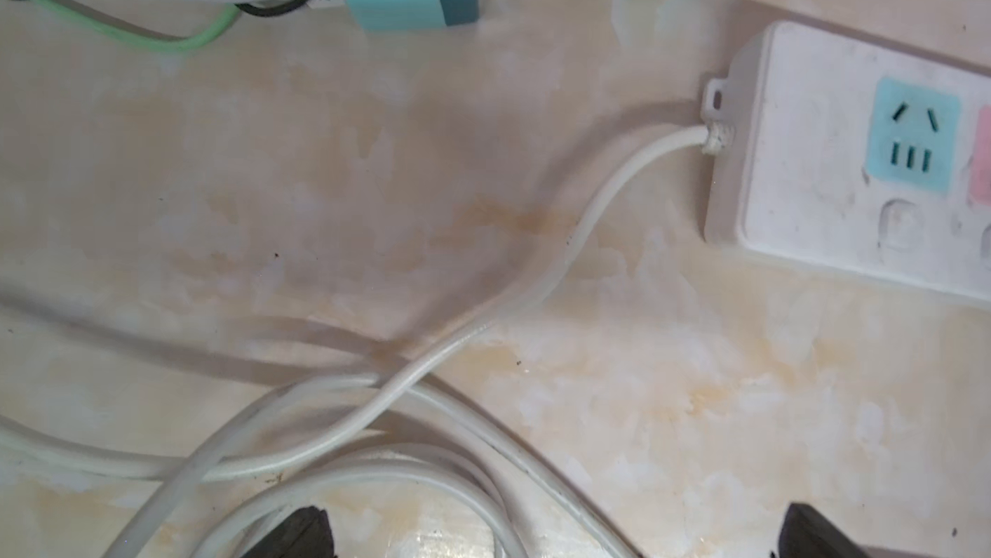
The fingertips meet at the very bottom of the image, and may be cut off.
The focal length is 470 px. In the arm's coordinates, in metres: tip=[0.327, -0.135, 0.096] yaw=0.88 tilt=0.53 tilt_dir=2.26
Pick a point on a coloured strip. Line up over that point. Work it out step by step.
Coloured strip: at (961, 195)
Going straight down, the gripper lands at: (520, 422)
Error right in the picture: about 0.159 m
Error up in the picture: about 0.079 m
Picture right, in the arm's axes = (cos(yaw), sin(yaw)) = (cos(0.88), sin(0.88)) = (0.637, 0.771)
Picture up, in the arm's axes = (-sin(yaw), cos(yaw)) = (-0.771, 0.637)
Move = error right * picture right + error up * picture up = 0.159 * (0.637, 0.771) + 0.079 * (-0.771, 0.637) = (0.040, 0.173) m
Target = tip + move = (0.327, -0.135) + (0.040, 0.173) = (0.367, 0.038) m
Length of the move = sqrt(0.040^2 + 0.173^2) = 0.178 m
Lined up to begin with (within 0.02 m)? 0.178 >= 0.02, so no
